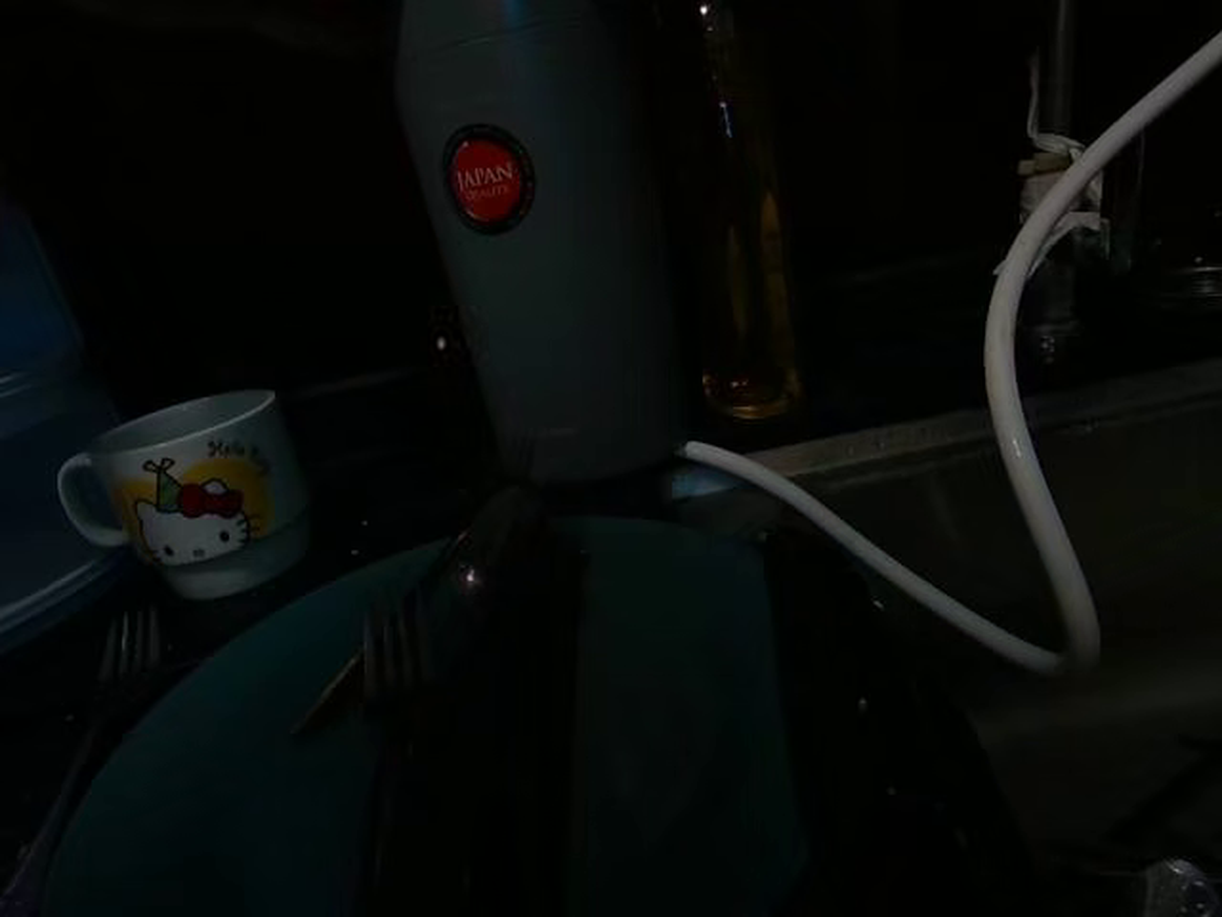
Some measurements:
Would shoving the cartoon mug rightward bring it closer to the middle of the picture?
yes
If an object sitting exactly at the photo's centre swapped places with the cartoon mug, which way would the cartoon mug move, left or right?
right
